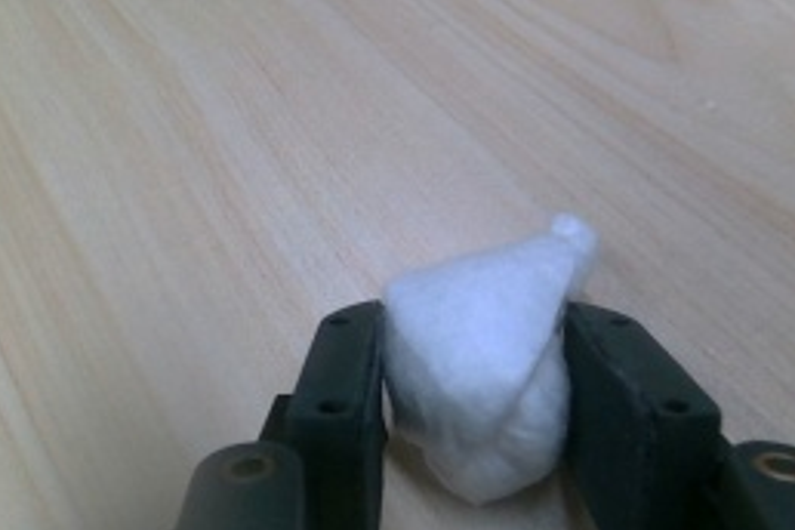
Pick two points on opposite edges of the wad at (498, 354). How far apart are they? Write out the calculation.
True size ≈ 2.5 cm
Opposite edges: (386, 336), (565, 366)
Apparent size = sqrt((565 - 386)^2 + (366 - 336)^2) = 181 px
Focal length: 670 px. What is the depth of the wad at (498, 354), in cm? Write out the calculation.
Distance from the camera = focal length * true size / apparent size = 670 * 2.5 / 181 = 9.3 cm
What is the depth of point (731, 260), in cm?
12.3
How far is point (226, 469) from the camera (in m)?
0.07
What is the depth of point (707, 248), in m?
0.12
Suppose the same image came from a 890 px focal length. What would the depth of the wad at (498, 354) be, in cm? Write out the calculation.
Distance from the camera = focal length * true size / apparent size = 890 * 2.5 / 181 = 12.3 cm
